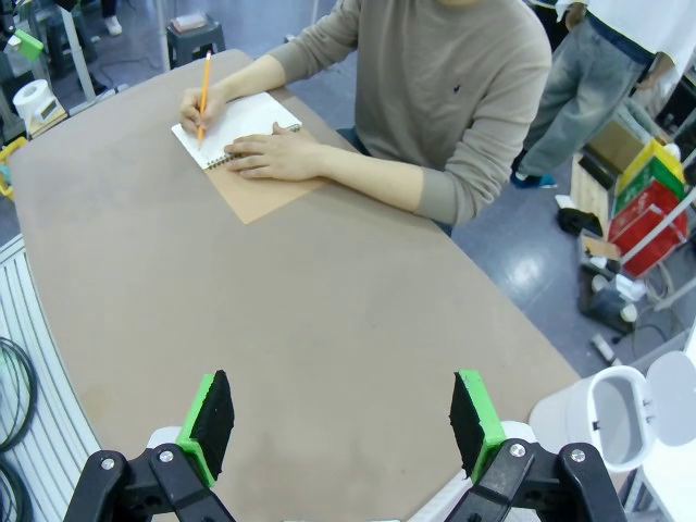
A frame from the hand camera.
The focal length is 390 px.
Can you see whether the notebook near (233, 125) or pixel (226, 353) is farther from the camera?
The notebook near (233, 125)
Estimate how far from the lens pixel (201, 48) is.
About 180.7 cm
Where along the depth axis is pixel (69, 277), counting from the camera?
About 49.3 cm
